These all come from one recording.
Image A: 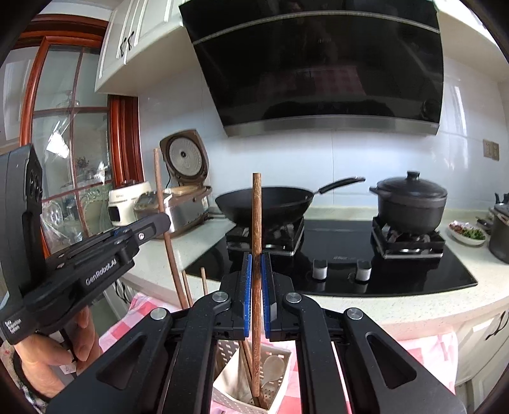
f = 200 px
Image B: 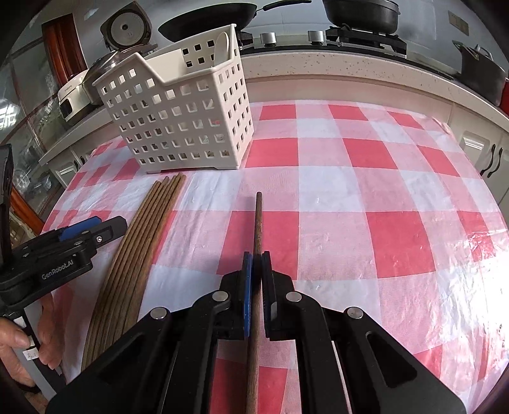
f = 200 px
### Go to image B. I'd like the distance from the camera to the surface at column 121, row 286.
Measured from the camera, the surface at column 121, row 286 is 131 mm away.

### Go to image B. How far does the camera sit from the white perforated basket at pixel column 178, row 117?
Seen from the camera, the white perforated basket at pixel column 178, row 117 lies at a depth of 160 mm.

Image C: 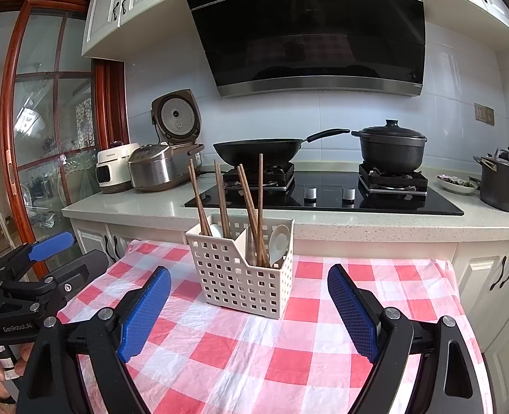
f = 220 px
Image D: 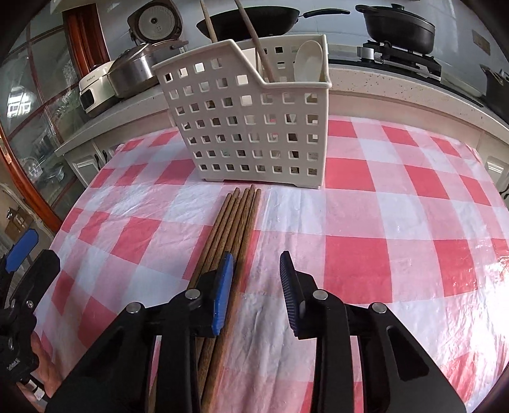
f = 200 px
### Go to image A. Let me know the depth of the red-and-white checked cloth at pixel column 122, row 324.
Along the camera's viewing axis, the red-and-white checked cloth at pixel column 122, row 324 is 386 mm out.

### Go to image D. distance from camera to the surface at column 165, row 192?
The camera sees the surface at column 165, row 192 at a depth of 236 mm.

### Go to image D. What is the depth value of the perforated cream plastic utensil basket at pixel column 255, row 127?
The perforated cream plastic utensil basket at pixel column 255, row 127 sits 158 mm from the camera.

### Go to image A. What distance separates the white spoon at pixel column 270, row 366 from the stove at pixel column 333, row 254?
A straight line from the white spoon at pixel column 270, row 366 to the stove at pixel column 333, row 254 would be 374 mm long.

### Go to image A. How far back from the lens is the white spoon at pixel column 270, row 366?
In camera coordinates, the white spoon at pixel column 270, row 366 has a depth of 208 mm.

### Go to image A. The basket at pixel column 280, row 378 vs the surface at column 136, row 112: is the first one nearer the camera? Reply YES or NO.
YES

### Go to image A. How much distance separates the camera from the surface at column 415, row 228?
The photo places the surface at column 415, row 228 at a depth of 388 mm.

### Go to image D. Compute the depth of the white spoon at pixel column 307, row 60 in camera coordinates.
From the lens, the white spoon at pixel column 307, row 60 is about 150 mm away.

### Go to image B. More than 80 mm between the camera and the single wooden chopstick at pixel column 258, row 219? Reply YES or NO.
YES

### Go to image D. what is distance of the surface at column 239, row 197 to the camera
From the lens, the surface at column 239, row 197 is about 201 mm away.

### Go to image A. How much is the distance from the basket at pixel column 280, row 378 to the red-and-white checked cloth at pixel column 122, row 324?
Taking depth into account, the basket at pixel column 280, row 378 and the red-and-white checked cloth at pixel column 122, row 324 are 458 mm apart.

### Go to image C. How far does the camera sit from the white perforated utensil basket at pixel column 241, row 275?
The distance from the camera to the white perforated utensil basket at pixel column 241, row 275 is 311 mm.

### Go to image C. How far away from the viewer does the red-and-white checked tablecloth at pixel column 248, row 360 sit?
The distance between the lens and the red-and-white checked tablecloth at pixel column 248, row 360 is 253 mm.

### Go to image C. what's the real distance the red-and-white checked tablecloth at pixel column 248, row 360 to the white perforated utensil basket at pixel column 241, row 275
The red-and-white checked tablecloth at pixel column 248, row 360 and the white perforated utensil basket at pixel column 241, row 275 are 129 mm apart.

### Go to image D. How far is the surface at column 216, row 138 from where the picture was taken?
Measured from the camera, the surface at column 216, row 138 is 179 mm away.

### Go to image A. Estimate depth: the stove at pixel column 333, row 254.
The stove at pixel column 333, row 254 sits 510 mm from the camera.

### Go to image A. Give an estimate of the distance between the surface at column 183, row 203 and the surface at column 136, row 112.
The real-world distance between the surface at column 183, row 203 and the surface at column 136, row 112 is approximately 888 mm.

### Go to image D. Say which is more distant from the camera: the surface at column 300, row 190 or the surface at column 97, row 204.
Seen from the camera, of the surface at column 300, row 190 and the surface at column 97, row 204 the further one is the surface at column 97, row 204.

